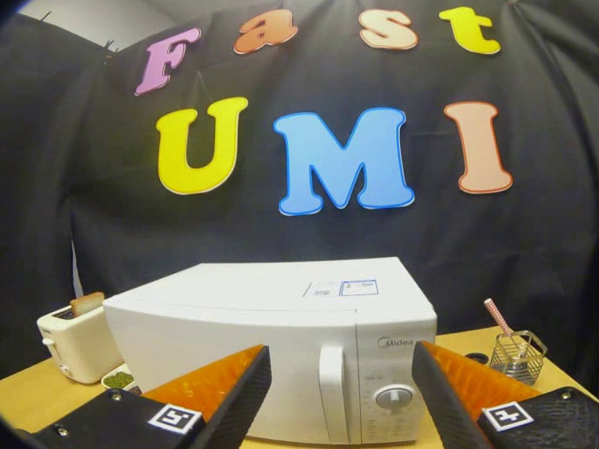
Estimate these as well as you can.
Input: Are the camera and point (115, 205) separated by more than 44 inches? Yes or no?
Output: No.
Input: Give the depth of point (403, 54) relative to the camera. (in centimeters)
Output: Around 64.4 centimeters.
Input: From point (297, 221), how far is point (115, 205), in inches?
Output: Around 24.9 inches.
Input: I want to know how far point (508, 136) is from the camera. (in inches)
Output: Around 22.9 inches.
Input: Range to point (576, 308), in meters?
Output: Around 0.451 meters.
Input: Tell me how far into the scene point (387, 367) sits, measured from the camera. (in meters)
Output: Around 0.236 meters.
